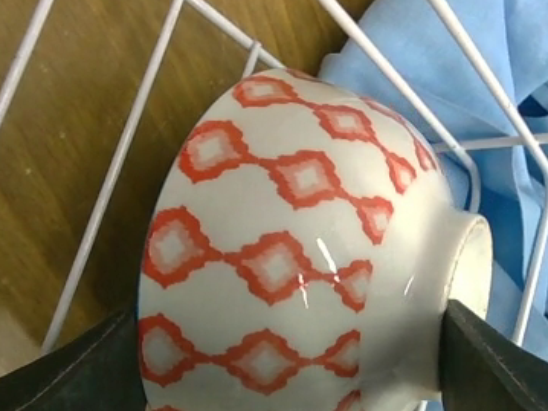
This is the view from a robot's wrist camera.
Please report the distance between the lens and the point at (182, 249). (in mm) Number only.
126
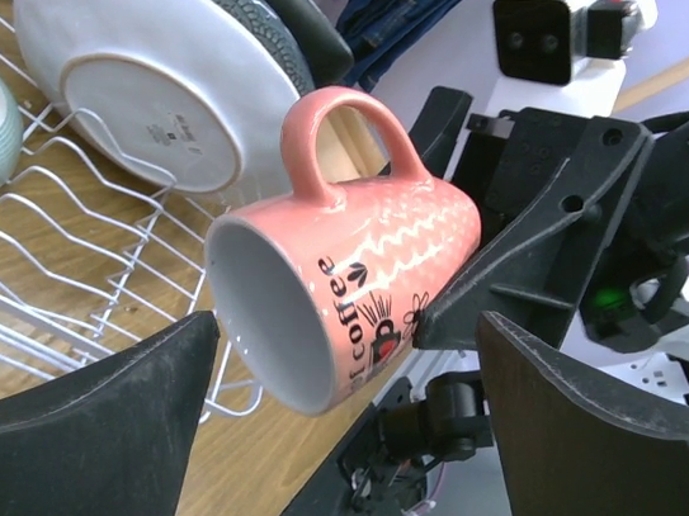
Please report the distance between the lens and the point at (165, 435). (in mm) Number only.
116
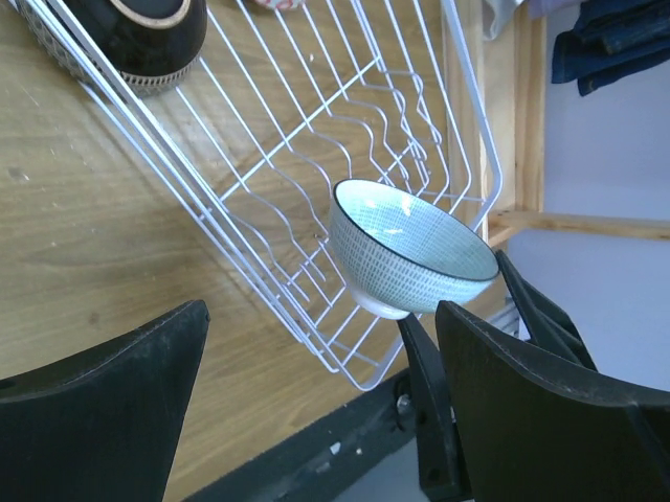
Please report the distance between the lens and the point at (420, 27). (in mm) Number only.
526
